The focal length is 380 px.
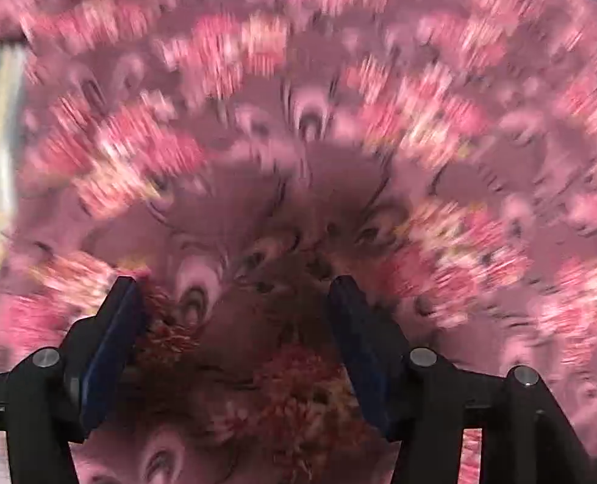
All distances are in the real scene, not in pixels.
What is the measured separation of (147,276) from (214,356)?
0.036 m

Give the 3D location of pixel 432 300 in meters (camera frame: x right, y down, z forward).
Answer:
(0.050, 0.022, 0.132)

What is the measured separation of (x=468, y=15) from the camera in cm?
18.8

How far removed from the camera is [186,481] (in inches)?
4.17

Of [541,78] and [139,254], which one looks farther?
[541,78]

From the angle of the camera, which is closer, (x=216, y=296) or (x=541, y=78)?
(x=216, y=296)

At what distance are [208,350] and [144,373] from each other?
0.076ft

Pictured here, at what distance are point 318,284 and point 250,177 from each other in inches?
1.84

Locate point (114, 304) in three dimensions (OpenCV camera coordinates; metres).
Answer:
(-0.050, 0.019, 0.096)

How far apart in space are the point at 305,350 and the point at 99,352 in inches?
2.61

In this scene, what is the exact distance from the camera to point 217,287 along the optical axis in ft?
0.410

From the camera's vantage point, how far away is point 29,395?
0.195ft

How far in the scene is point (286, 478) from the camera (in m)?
0.110

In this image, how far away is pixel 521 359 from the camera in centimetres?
12.4

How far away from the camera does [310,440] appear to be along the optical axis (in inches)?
4.51

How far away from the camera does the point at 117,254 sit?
0.123 meters

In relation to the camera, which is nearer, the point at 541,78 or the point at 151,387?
the point at 151,387
